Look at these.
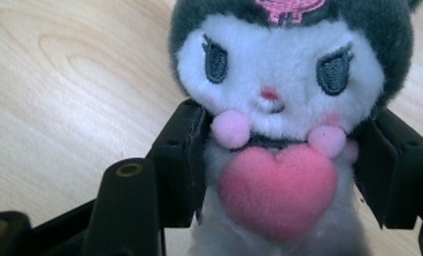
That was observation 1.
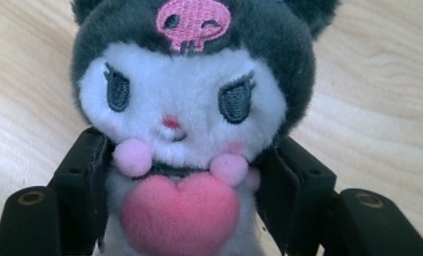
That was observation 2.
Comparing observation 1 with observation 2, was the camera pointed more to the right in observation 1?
no
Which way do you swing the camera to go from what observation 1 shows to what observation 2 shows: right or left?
right
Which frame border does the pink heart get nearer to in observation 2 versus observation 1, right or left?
left
